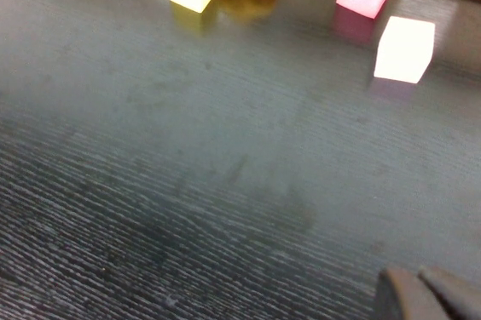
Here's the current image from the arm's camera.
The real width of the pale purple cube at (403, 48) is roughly 0.04 m.
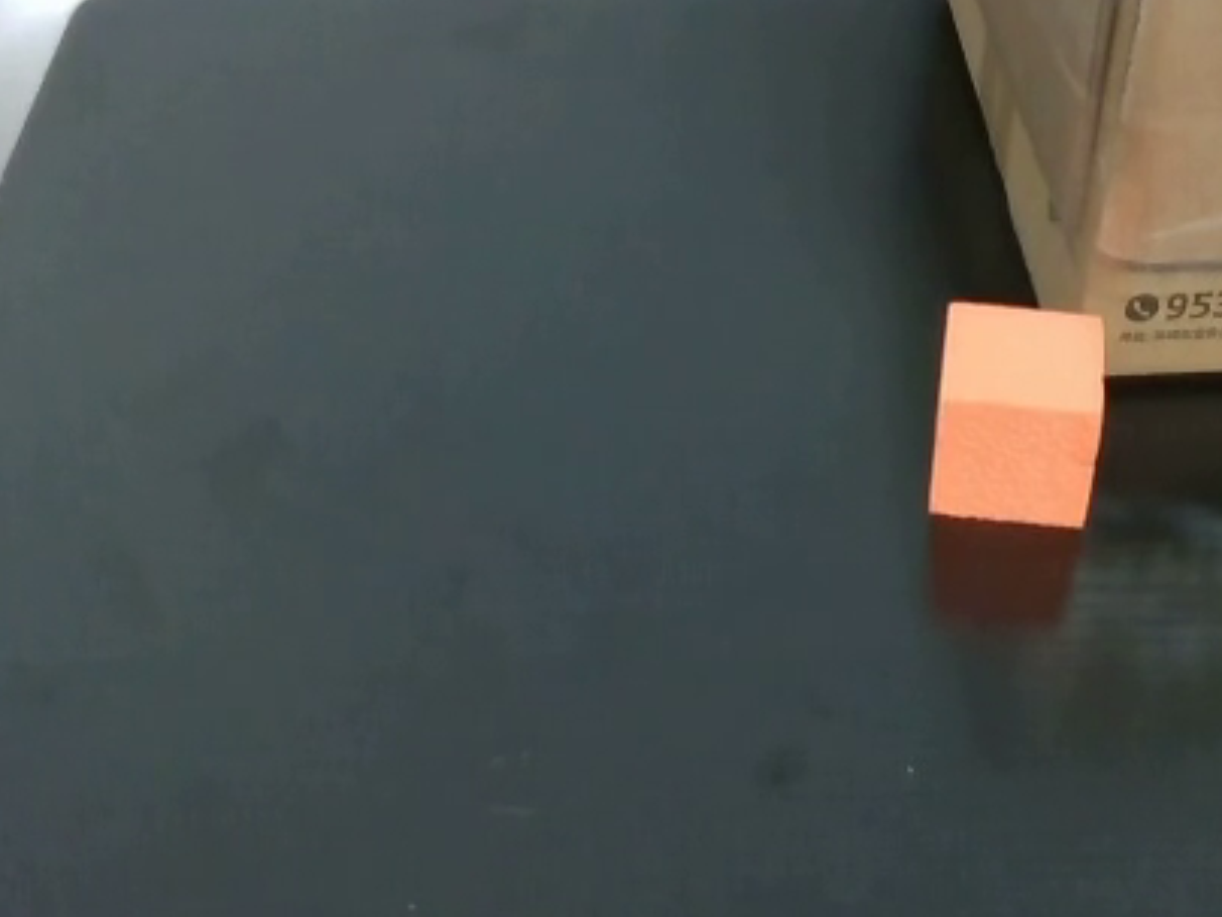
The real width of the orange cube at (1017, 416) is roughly 0.04 m.
